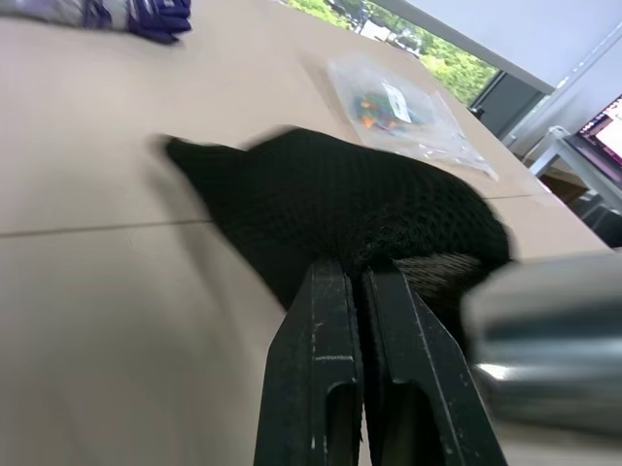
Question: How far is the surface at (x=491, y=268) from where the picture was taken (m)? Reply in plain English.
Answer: Maybe 0.106 m.

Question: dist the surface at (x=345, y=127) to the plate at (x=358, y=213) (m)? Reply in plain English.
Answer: I don't see a plate.

